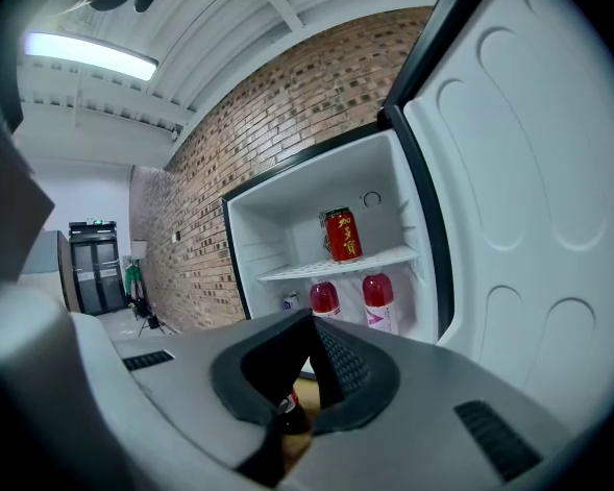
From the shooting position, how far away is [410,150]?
5.33 inches

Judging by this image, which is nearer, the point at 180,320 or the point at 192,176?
the point at 192,176

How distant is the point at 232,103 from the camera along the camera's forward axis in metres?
0.864

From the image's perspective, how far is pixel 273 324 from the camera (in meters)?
0.088

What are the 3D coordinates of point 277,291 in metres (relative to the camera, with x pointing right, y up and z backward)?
(-0.083, -0.130, -0.437)

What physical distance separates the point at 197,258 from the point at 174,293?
1.052m

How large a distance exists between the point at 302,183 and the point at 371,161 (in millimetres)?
151

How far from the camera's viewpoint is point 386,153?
22.4cm

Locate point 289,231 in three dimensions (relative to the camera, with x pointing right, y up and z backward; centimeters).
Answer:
(-5.9, 4.5, -51.9)

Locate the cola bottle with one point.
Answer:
[289,415]

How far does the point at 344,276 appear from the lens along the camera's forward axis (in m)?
0.451

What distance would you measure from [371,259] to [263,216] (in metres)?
0.315

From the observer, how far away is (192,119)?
1.078 meters

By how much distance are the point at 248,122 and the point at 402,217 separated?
3.488ft

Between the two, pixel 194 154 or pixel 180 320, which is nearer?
pixel 194 154

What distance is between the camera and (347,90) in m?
0.537

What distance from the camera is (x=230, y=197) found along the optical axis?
13.74 inches

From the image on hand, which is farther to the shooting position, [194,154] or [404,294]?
[194,154]
